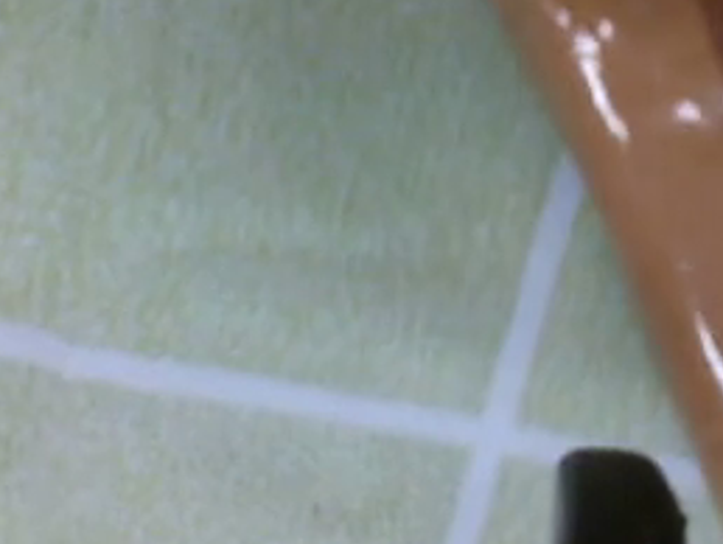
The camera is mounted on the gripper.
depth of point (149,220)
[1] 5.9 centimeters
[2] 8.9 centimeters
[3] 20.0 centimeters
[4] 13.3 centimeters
4
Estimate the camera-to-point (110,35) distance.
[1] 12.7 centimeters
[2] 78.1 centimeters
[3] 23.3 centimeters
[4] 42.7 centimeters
1
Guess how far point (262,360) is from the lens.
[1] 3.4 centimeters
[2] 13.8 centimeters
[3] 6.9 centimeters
2
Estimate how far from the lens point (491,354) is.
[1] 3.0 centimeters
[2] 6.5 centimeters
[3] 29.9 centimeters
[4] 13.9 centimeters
4
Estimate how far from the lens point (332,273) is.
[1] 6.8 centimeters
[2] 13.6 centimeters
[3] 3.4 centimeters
2
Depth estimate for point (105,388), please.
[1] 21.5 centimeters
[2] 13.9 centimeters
2
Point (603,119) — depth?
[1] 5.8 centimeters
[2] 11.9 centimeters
2
